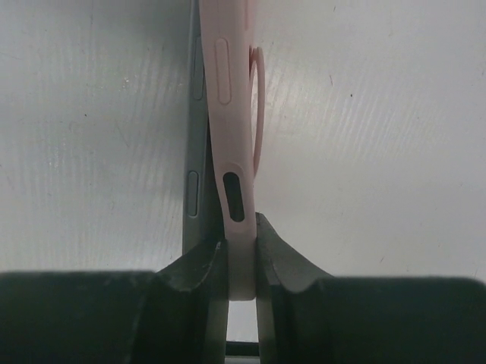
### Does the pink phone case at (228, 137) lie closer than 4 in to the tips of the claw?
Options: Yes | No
Yes

